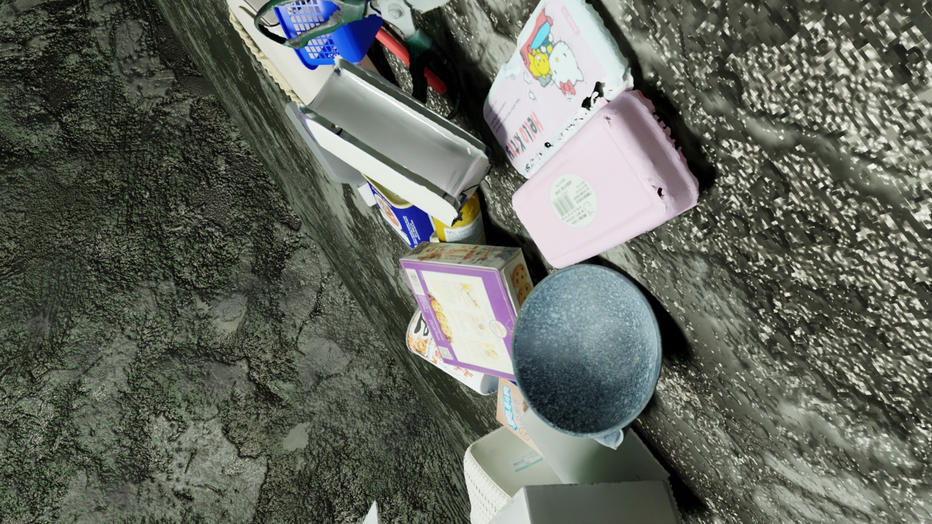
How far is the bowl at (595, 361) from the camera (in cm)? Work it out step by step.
Opposite edges: (586, 264), (586, 437)
True size ≈ 14.2 cm
Apparent size = 437 − 264 = 173 px
Focal length ≈ 670 px
Distance from the camera = focal length × true size / apparent size = 670 × 14.2 / 173 = 55.0 cm
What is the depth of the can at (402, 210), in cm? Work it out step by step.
Opposite edges: (365, 176), (425, 241)
True size ≈ 11.5 cm
Apparent size = √((425 − 365)² + (241 − 176)²) = 88 px
Distance from the camera = focal length × true size / apparent size = 670 × 11.5 / 88 = 87.6 cm
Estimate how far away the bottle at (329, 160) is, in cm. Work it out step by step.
Opposite edges: (285, 106), (374, 205)
True size ≈ 18.4 cm
Apparent size = √((374 − 285)² + (205 − 106)²) = 133 px
Distance from the camera = focal length × true size / apparent size = 670 × 18.4 / 133 = 92.7 cm
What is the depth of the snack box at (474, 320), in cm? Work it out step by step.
Opposite edges: (466, 244), (466, 368)
True size ≈ 13.1 cm
Apparent size = 368 − 244 = 124 px
Distance from the camera = focal length × true size / apparent size = 670 × 13.1 / 124 = 70.8 cm
